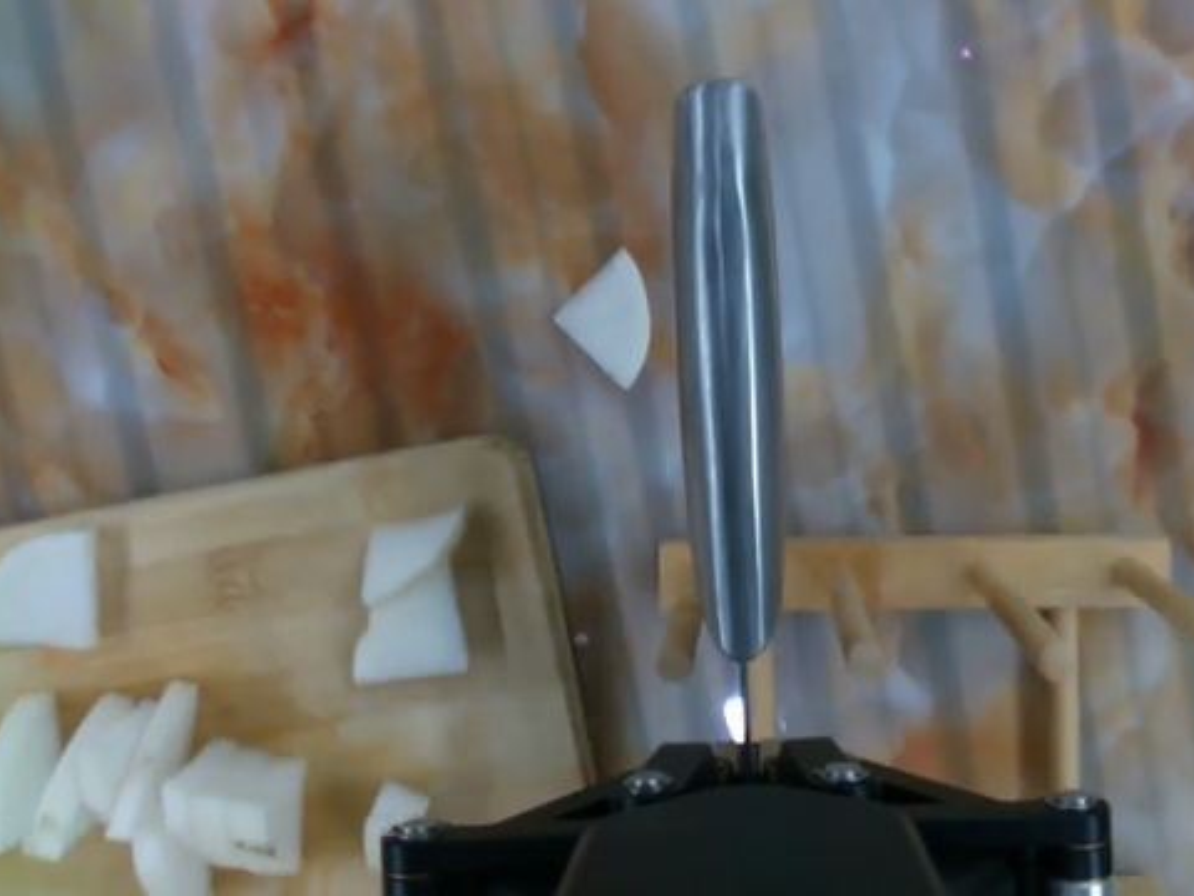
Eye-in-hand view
i want the bamboo cutting board at column 230, row 561 where the wooden rack at column 1103, row 568 is. how far left/right, up/down and forward/back in camera terms?
=> 0.268 m to the right; 0.003 m down; 0.002 m forward
which way does the thin cut slice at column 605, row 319 need to move to get to the bamboo cutting board at column 230, row 561? left or right?
=> left
Given the bamboo cutting board at column 230, row 561, is the thin cut slice down or up from it in the picture?
=> up
Is the thin cut slice too wide to fit between gripper fingers opened all the way to 0.049 m? (yes/no)
=> no
